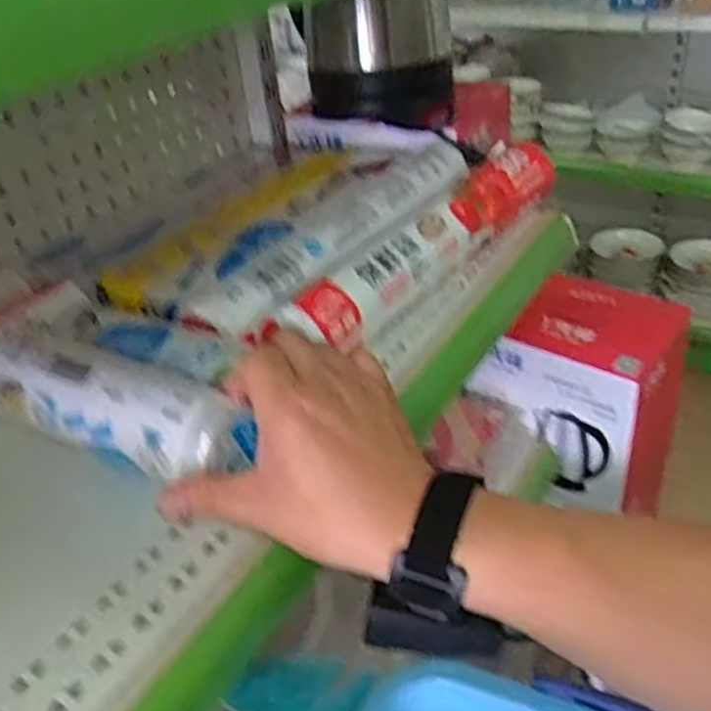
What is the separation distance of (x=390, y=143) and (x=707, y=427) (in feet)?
3.926

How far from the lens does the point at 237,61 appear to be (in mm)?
777

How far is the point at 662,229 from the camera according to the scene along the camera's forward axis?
77.70 inches

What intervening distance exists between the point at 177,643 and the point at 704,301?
1.474 meters

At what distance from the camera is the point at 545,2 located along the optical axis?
142.3cm

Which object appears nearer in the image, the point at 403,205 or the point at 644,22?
the point at 403,205

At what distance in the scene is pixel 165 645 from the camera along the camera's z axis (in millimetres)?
373

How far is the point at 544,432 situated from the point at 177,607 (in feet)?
1.794

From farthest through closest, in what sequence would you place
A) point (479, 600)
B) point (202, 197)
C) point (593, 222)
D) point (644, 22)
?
point (593, 222) > point (644, 22) > point (202, 197) > point (479, 600)

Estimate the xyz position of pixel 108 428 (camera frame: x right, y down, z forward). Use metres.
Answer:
(-0.137, 0.041, 0.432)

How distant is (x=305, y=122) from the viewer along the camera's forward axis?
0.803m

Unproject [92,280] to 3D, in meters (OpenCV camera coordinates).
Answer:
(-0.203, -0.058, 0.598)

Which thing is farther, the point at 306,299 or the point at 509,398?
the point at 509,398

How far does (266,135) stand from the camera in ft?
2.726

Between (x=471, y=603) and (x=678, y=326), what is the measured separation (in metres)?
0.536

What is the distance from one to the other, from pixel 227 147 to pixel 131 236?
156mm

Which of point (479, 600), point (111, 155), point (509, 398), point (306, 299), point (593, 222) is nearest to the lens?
point (479, 600)

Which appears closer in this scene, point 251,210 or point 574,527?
point 574,527

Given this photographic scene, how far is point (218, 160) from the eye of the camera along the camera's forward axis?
0.788 metres

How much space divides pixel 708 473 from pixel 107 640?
1.586m

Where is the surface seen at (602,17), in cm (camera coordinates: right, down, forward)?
(48.0, -65.7, 145.9)

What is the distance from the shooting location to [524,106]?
1.623 meters

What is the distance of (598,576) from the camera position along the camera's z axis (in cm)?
33.4
